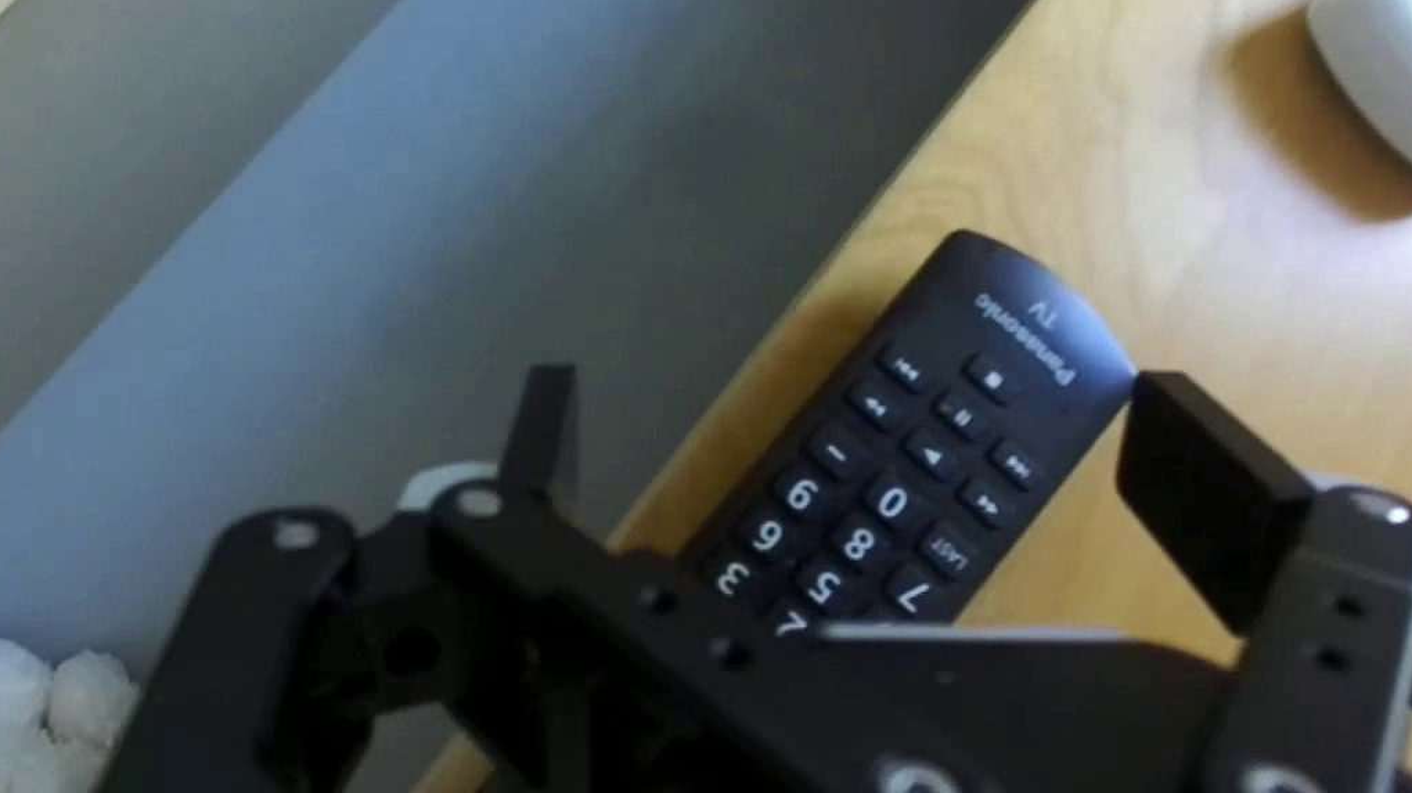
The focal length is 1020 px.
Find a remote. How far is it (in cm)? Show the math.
Pixel: (864, 527)
Endpoints: (825, 383), (1014, 541)
Size in pixels = √((1014 - 825)² + (541 - 383)²) = 246 px
Actual size ≈ 4.8 cm
Depth = focal length × actual size / size in pixels = 1020 × 4.8 / 246 = 19.9 cm
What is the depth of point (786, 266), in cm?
46.5
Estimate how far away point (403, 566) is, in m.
0.111
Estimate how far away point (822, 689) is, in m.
0.077
